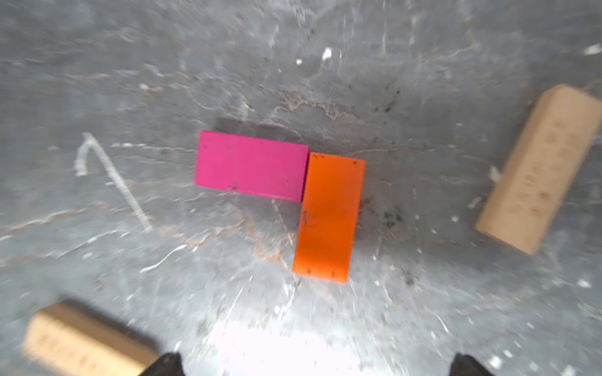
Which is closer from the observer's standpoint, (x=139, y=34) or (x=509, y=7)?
(x=509, y=7)

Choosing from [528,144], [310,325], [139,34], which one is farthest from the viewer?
[139,34]

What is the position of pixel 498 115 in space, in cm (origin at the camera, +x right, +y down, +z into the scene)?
(10.7, -3.6, 14.9)

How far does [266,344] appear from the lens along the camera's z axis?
0.551ft

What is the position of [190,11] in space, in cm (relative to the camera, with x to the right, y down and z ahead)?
(-6.4, -9.6, 18.0)

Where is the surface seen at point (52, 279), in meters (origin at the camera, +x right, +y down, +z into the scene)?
(-0.158, 0.055, 0.194)

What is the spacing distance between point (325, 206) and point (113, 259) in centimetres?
13.8

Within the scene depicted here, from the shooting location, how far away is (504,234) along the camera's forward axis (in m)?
0.134

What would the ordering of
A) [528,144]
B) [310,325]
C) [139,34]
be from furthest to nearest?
[139,34], [310,325], [528,144]

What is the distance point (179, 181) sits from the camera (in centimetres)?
17.9

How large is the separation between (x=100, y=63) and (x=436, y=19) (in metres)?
0.200

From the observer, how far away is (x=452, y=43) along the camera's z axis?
0.506 feet

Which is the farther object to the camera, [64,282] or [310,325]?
[64,282]

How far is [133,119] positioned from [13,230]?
0.107 meters

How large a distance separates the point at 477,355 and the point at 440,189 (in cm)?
8.8

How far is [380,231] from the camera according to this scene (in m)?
0.158

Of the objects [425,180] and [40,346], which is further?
[40,346]

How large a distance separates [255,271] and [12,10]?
0.218m

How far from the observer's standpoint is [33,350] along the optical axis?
179 mm

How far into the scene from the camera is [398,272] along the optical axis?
0.512 feet

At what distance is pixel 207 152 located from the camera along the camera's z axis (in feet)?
0.527

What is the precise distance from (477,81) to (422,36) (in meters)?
0.038

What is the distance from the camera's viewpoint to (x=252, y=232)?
0.560 feet
